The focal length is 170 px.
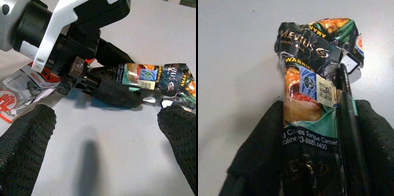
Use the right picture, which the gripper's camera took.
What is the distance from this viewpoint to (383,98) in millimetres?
112

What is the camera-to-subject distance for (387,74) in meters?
0.119

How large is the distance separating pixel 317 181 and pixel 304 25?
92 mm

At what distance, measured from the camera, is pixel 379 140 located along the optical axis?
0.207ft

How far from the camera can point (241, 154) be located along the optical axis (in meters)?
0.064

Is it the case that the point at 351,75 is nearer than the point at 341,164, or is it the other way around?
the point at 341,164

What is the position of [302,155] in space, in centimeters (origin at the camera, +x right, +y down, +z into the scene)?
(0.3, 2.6, 7.4)

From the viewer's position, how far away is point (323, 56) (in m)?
0.106

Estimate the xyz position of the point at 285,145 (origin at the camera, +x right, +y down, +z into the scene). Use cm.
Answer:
(-0.5, 2.2, 7.9)

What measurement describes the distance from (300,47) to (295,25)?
0.016m

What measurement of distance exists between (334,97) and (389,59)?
6.3 centimetres

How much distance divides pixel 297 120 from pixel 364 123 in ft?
0.102

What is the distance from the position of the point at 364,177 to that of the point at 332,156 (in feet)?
0.056

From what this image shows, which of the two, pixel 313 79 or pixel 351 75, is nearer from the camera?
pixel 313 79

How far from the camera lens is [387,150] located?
2.33 inches

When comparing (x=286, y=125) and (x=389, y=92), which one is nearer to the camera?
(x=286, y=125)

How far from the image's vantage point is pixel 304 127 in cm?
8.0

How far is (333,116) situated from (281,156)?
0.109 ft

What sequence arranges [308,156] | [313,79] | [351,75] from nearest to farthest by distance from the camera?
[308,156] → [313,79] → [351,75]

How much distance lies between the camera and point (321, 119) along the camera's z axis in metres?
0.085

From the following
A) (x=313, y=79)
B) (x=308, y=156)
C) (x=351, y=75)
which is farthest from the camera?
(x=351, y=75)

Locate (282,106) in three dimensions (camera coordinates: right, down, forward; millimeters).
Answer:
(-7, 4, 90)

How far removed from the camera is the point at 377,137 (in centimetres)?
6.5
